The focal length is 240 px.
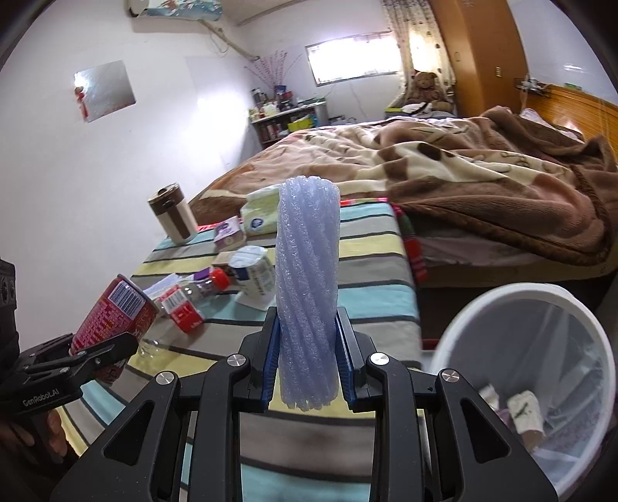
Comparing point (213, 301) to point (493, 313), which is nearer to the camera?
point (493, 313)

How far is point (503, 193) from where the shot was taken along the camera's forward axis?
0.409m

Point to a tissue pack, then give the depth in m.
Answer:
[258, 212], 0.424 m

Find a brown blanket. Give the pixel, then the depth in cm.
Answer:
(463, 173), 50.9 cm

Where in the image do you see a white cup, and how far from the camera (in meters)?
(254, 274), 0.263 meters

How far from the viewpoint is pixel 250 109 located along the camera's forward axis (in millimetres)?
2127

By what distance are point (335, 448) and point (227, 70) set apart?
2647mm

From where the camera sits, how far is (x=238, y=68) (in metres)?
1.865

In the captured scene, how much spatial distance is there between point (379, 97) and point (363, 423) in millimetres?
2704

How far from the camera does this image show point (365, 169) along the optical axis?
0.649 meters

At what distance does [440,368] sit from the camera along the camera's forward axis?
0.154 meters

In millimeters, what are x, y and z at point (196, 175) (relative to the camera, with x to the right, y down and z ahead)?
(-798, -601, 1575)

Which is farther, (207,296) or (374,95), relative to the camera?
(374,95)

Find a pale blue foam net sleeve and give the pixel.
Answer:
(306, 290)

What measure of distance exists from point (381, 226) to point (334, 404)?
261 mm

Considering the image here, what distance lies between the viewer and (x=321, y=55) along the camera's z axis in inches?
73.52

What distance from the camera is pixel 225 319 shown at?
28.2cm

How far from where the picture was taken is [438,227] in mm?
420

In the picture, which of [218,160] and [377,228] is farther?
[218,160]

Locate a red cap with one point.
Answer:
[220, 278]

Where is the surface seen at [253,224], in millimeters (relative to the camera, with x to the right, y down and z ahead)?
(-88, -58, 419)

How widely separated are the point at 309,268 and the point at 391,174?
0.584 m

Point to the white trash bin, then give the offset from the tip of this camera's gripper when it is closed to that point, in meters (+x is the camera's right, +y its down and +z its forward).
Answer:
(502,297), offset (0.202, 0.006, 0.049)
